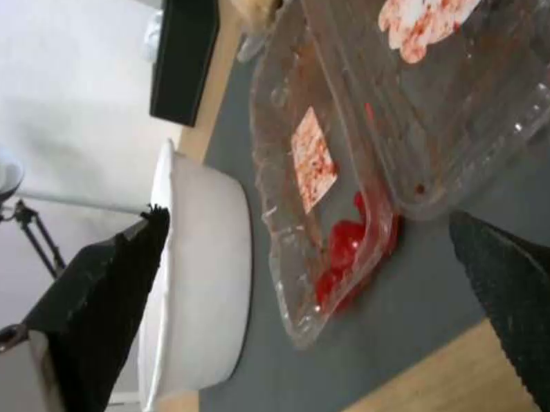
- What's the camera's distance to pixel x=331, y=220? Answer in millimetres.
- 234 mm.
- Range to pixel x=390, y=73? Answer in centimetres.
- 19.7 cm.
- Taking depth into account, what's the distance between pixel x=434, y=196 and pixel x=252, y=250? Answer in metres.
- 0.231 m.
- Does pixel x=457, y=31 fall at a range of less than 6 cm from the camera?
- No.
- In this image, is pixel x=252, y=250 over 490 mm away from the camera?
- No.
